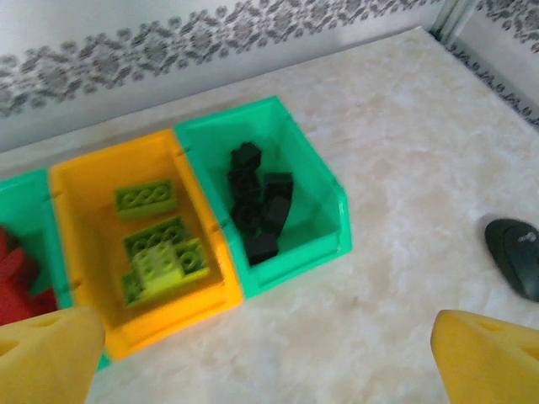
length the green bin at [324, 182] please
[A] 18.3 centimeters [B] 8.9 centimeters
A
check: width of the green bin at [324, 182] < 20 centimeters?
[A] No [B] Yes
B
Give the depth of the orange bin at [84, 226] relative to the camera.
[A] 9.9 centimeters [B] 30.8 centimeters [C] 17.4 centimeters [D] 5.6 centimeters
B
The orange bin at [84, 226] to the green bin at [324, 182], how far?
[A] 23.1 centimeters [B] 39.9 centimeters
A
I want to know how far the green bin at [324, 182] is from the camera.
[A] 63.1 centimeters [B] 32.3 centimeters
B
